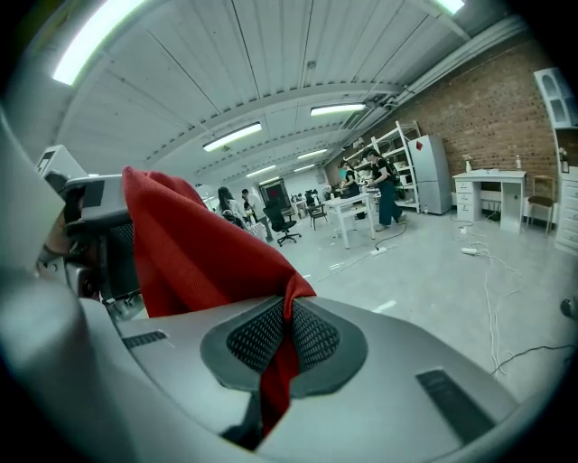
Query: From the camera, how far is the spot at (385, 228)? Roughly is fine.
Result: roughly 223 cm
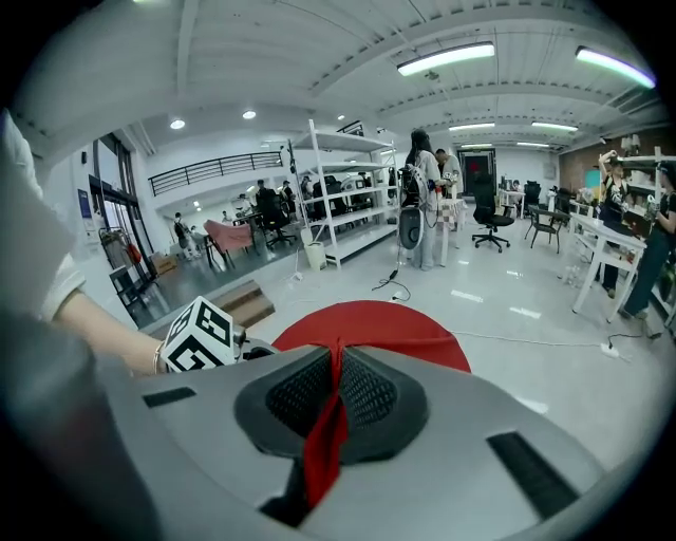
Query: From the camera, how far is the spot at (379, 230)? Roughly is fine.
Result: roughly 292 cm
